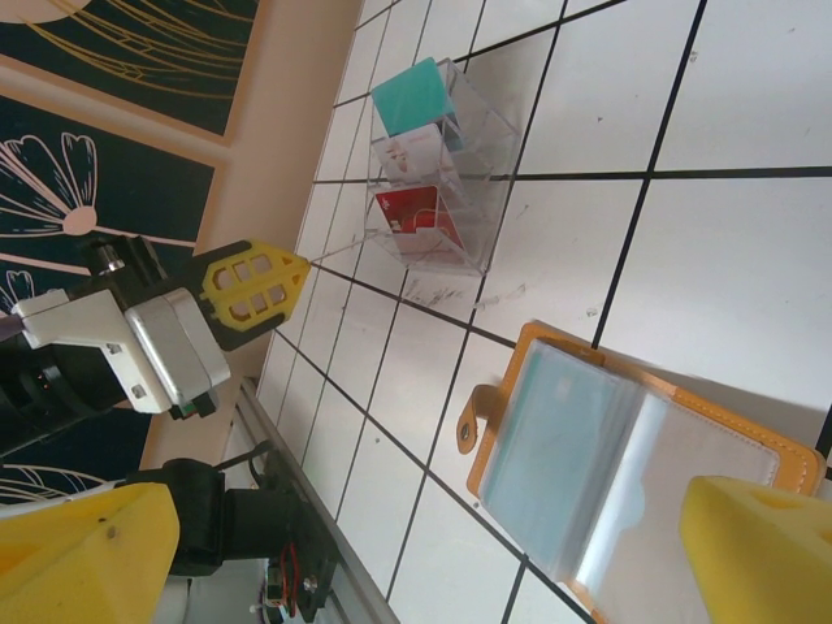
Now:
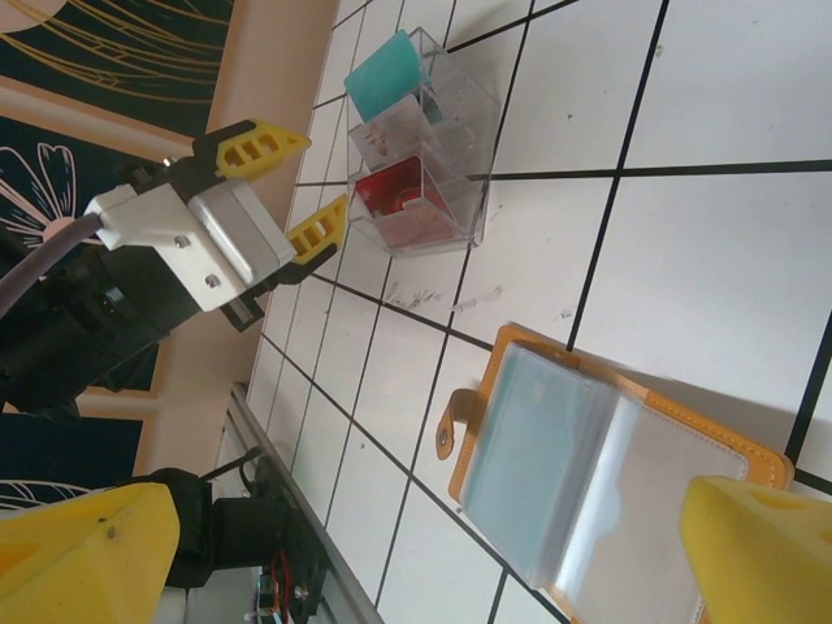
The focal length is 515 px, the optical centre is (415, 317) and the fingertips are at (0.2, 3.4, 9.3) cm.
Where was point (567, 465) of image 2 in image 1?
[591, 460]
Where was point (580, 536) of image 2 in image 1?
[603, 530]
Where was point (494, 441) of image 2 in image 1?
[516, 436]
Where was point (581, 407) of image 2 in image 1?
[607, 404]
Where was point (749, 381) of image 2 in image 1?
[779, 380]
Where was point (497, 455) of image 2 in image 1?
[518, 451]
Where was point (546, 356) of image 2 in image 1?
[571, 353]
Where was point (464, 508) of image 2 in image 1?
[483, 503]
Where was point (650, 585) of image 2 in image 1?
[675, 579]
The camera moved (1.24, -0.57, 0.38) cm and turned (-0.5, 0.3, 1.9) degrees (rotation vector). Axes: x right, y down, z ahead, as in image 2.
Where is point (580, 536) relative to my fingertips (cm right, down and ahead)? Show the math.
In image 1: (603, 530)
Lens distortion: small
Without the rotation = (603, 530) rotated by (0.5, -0.3, -1.9) degrees = (606, 518)
Shift in x = 606 − 580 = 26 px
Pixels from centre = 606 − 415 = 191 px
Depth = (focal length × move right − pixels from centre × move ahead) ÷ shift = (515 × 1.24 − 191 × 0.38) ÷ 26 = (638.6 − 72.58) ÷ 26 = 566.02 ÷ 26 = 21.8 cm
Right of the camera = (x − centre x) × depth ÷ focal length = (580 − 415) × 21.8 ÷ 515 = 7.0 cm
Down from the camera = (y − centre y) × depth ÷ focal length = (536 − 317) × 21.8 ÷ 515 = 9.3 cm
From the fingertips = (right, down, depth) − fingertips = (7.0, 9.3, 21.8) − (0.2, 3.4, 9.3) = (6.8, 5.9, 12.5) cm
Between the fingers? no
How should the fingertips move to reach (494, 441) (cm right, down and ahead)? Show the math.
In image 1: (516, 436)
Lens distortion: small
Without the rotation = (516, 436) rotated by (0.5, -0.3, -1.9) degrees = (517, 428)
Shift in x = 517 − 494 = 23 px
Pixels from centre = 517 − 415 = 102 px
Depth = (focal length × move right − pixels from centre × move ahead) ÷ shift = (515 × 1.24 − 102 × 0.38) ÷ 23 = (638.6 − 38.76) ÷ 23 = 599.84 ÷ 23 = 26.1 cm
Right of the camera = (x − centre x) × depth ÷ focal length = (494 − 415) × 26.1 ÷ 515 = 4.0 cm
Down from the camera = (y − centre y) × depth ÷ focal length = (441 − 317) × 26.1 ÷ 515 = 6.3 cm
From the fingertips = (right, down, depth) − fingertips = (4.0, 6.3, 26.1) − (0.2, 3.4, 9.3) = (3.8, 2.9, 16.8) cm
Between the fingers? no
